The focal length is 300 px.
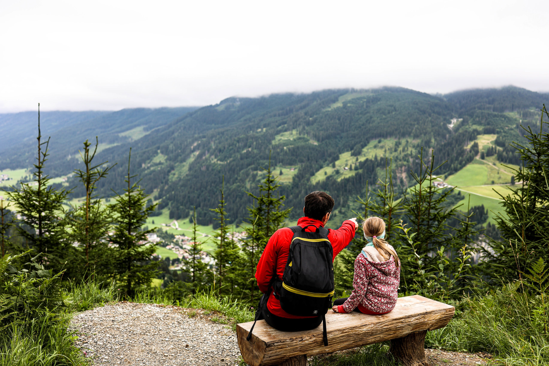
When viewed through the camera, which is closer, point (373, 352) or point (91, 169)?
point (373, 352)

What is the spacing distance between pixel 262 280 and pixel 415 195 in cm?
605

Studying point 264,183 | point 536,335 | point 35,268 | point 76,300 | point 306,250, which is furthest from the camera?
point 264,183

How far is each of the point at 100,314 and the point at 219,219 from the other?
6.34m

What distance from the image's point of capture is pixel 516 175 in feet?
21.1

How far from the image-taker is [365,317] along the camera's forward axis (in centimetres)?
359

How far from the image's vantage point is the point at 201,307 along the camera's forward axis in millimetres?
6062

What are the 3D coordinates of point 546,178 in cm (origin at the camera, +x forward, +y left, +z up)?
(514, -467, 8)

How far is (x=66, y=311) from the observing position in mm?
4832

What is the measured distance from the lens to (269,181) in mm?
10984

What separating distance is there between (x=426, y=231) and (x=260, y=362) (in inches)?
243

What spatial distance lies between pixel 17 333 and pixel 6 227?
20.1 ft

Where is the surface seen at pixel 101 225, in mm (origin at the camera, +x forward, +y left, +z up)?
(8148, 4698, -1145)

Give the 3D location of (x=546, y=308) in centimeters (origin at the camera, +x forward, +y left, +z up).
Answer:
(387, -352, -162)

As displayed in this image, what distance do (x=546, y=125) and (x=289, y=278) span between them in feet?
29.5

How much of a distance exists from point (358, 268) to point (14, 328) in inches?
159

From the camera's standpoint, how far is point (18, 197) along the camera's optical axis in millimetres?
7602

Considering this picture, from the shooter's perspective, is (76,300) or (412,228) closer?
(76,300)

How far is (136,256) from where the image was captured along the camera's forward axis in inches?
358

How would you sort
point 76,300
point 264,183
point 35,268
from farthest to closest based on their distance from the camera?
point 264,183 > point 76,300 > point 35,268

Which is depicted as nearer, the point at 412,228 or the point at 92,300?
the point at 92,300

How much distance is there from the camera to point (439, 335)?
176 inches

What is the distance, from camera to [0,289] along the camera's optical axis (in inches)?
139
